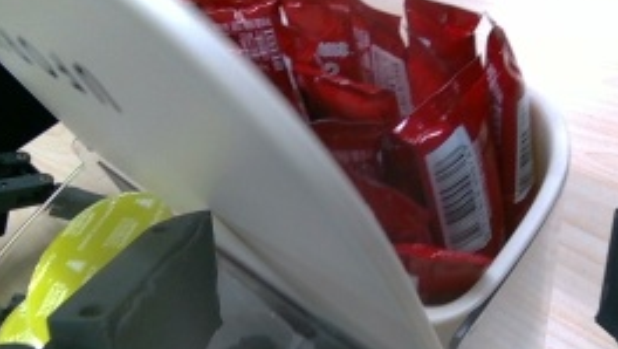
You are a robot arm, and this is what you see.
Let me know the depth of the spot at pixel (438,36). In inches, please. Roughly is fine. 5 in
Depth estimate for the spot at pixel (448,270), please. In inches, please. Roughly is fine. 4 in
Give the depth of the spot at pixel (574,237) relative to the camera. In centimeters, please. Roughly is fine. 24 cm
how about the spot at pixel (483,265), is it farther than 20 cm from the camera no
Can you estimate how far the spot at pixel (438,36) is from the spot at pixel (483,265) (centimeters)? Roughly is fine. 6 cm
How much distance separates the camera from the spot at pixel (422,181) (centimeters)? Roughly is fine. 10 cm
